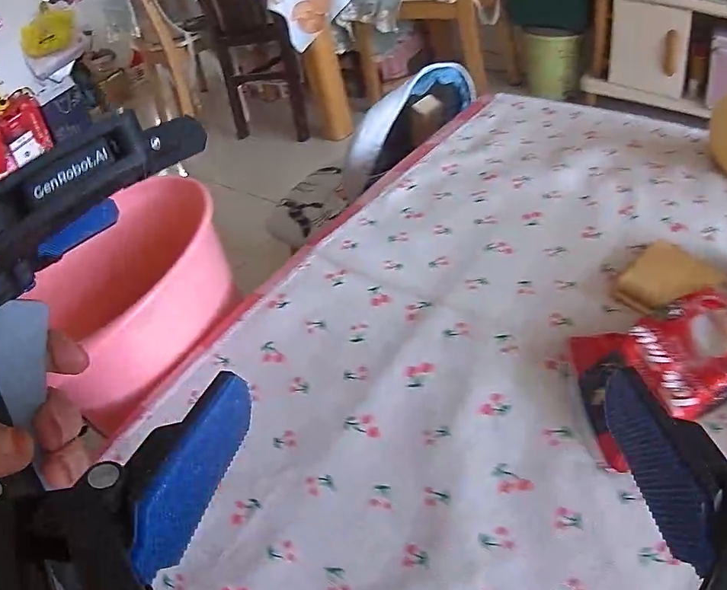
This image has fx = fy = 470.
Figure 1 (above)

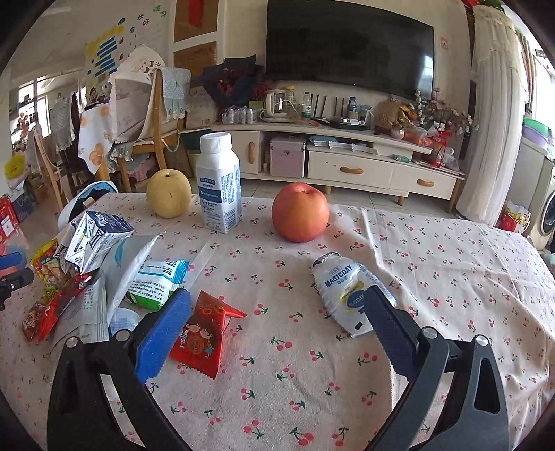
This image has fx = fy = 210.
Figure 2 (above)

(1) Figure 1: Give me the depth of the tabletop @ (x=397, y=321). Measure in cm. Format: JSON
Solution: {"value_cm": 28}
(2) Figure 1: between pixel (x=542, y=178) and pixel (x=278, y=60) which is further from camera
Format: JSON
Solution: {"value": "pixel (x=278, y=60)"}
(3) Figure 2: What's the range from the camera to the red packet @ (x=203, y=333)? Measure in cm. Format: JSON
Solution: {"value_cm": 15}
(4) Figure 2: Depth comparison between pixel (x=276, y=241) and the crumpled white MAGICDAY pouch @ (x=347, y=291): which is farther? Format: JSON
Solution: {"value": "pixel (x=276, y=241)"}
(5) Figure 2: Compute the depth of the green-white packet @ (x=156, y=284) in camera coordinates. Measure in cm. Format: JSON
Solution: {"value_cm": 19}
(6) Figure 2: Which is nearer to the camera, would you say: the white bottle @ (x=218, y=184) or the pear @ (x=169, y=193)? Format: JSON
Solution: {"value": "white bottle"}
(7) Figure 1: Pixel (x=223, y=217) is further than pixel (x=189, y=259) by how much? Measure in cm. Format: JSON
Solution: {"value_cm": 106}
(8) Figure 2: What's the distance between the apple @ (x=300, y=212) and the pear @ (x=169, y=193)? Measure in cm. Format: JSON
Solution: {"value_cm": 20}
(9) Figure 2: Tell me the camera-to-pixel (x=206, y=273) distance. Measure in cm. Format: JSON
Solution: {"value_cm": 24}
